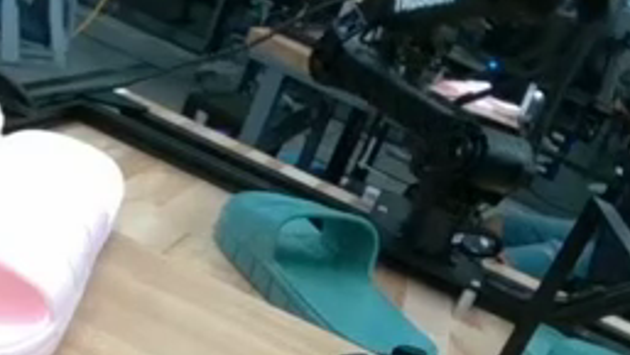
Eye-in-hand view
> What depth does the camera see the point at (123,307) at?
15.5 in
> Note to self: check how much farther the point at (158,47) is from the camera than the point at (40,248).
127.1 in
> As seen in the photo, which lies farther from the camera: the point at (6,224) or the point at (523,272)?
The point at (523,272)
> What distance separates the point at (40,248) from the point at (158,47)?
131.3 in
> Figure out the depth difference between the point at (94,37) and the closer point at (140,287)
120.9 in
